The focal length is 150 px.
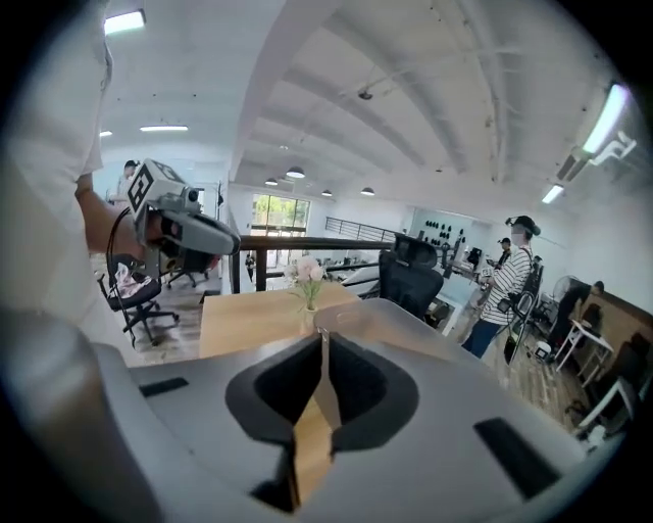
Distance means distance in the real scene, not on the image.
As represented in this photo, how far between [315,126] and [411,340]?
4.885m

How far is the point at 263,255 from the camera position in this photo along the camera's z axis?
2.849ft

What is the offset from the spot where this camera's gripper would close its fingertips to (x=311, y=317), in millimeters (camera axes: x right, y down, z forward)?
(-43, 145, 401)

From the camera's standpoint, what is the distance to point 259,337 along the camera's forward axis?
0.484 meters

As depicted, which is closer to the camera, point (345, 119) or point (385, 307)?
point (385, 307)

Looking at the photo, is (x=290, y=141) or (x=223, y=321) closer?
(x=223, y=321)

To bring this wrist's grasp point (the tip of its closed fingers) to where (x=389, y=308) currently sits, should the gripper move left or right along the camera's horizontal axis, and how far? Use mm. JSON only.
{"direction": "right", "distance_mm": 189}

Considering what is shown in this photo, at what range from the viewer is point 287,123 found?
320.5 cm

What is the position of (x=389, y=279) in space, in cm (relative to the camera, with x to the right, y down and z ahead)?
(47.4, 15.2, 110.5)

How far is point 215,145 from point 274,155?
239.2cm

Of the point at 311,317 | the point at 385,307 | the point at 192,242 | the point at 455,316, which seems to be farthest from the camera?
the point at 455,316

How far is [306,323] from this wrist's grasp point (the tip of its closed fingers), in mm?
442

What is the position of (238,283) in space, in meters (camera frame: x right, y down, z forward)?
(-0.517, 0.143, 0.830)

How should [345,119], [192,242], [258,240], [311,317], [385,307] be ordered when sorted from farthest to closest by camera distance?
[345,119] → [258,240] → [311,317] → [385,307] → [192,242]

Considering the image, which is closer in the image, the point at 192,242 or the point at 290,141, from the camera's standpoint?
the point at 192,242

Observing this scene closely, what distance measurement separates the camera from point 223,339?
434 millimetres

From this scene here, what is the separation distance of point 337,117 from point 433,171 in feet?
12.704

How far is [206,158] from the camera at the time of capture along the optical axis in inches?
135.09

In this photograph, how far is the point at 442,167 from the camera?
12.897 ft

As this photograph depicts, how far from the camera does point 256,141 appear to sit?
3.882 metres

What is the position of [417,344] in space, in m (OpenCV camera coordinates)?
(0.241, 0.225, 0.340)

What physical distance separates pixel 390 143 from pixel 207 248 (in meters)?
5.208

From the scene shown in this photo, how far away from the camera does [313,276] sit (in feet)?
1.558

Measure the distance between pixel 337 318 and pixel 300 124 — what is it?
15.689 feet

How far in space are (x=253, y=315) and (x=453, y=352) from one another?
68.2 centimetres

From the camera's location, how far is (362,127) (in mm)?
3167

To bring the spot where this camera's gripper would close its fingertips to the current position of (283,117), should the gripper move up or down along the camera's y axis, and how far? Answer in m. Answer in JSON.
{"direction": "up", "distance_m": 3.619}
